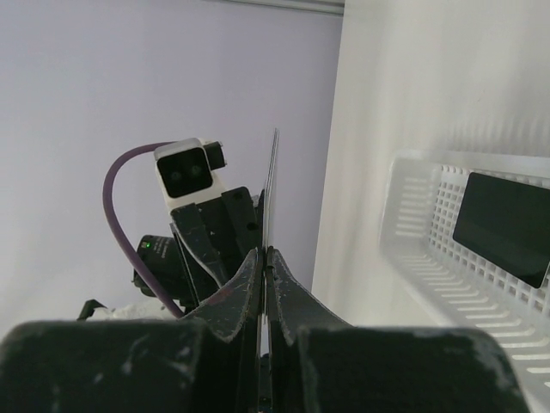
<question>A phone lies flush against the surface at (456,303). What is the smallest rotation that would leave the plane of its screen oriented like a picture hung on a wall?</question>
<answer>4 degrees</answer>
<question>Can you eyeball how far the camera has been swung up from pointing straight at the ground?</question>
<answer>86 degrees</answer>
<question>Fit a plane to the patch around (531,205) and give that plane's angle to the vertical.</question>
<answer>89 degrees</answer>
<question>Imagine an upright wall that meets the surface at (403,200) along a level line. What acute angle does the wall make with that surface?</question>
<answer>8 degrees</answer>
